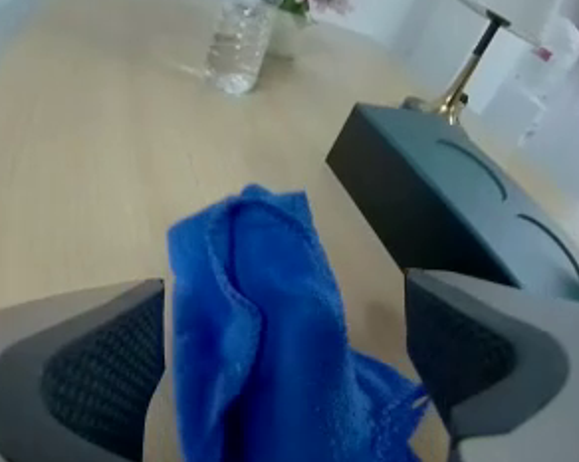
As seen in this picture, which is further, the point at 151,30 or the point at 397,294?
the point at 151,30

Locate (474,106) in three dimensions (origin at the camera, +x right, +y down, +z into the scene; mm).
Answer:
(992, -603, 1328)

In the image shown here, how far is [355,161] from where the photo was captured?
0.838ft

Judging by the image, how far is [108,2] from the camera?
0.342 m

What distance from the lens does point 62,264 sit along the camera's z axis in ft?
0.459

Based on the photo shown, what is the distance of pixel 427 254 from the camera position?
0.689 ft

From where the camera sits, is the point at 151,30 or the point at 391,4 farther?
the point at 391,4

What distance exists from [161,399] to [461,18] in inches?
55.32

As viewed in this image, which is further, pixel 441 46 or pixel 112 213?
pixel 441 46

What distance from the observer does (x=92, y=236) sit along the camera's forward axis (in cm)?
15.6

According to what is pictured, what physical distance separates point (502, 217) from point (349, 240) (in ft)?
0.392

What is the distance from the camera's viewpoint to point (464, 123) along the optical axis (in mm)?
583

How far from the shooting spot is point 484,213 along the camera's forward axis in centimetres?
19.8

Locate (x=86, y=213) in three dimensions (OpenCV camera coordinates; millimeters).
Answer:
(-121, -4, 161)

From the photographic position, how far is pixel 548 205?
46.1 centimetres

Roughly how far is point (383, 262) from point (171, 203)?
0.160 meters

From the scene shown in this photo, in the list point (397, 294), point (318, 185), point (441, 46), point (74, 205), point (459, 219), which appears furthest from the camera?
point (441, 46)

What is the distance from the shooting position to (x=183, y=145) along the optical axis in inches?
8.96

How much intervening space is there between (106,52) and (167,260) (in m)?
0.268

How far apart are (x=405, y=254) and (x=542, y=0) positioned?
39.7 centimetres

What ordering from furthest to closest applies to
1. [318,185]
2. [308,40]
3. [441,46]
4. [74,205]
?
[441,46] → [308,40] → [318,185] → [74,205]

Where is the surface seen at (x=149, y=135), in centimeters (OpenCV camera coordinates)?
(-11.4, -7.2, 21.9)

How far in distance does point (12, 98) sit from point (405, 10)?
1.274 metres
